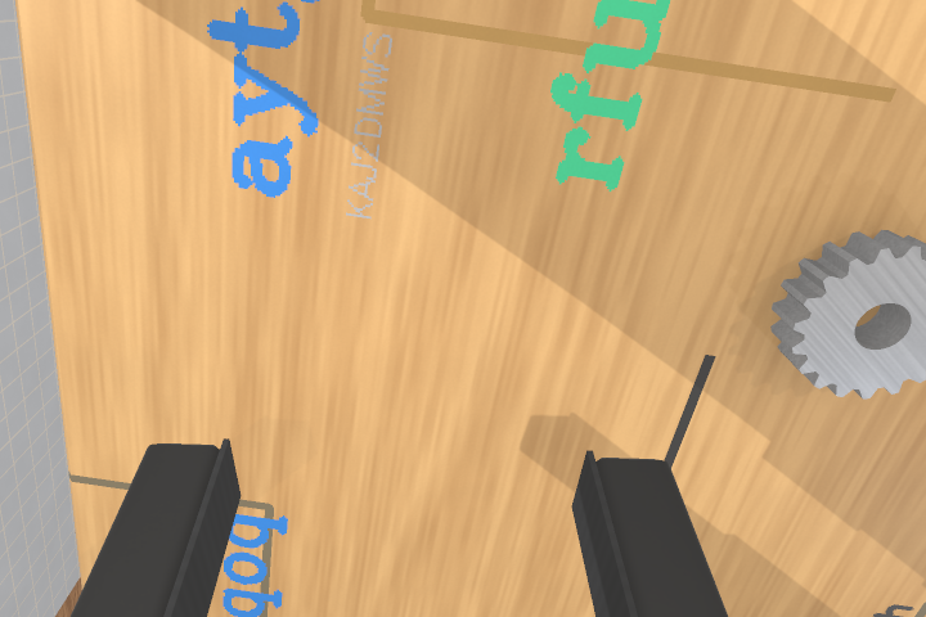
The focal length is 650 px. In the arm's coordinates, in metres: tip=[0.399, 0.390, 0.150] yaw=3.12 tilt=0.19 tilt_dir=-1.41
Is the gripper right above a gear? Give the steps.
Gear: pixel (857, 288)
Spot straight below the gripper: (422, 288)
Error right in the image ≈ 0.119 m
Error up in the image ≈ 0.012 m
Image right, in the arm's axes = (cos(yaw), sin(yaw)) = (cos(3.12), sin(3.12)) = (-1.000, 0.022)
Image up, in the arm's axes = (-sin(yaw), cos(yaw)) = (-0.022, -1.000)
Move = error right × image right + error up × image up = 0.119 × (-1.000, 0.022) + 0.012 × (-0.022, -1.000) = (-0.119, -0.009) m
Goal = tip + move = (0.399, 0.390) + (-0.119, -0.009) = (0.280, 0.381) m
Distance to move = √((-0.119)² + (-0.009)²) = 0.119 m
Lined up (within 0.02 m)? 0.119 ≥ 0.02, so no
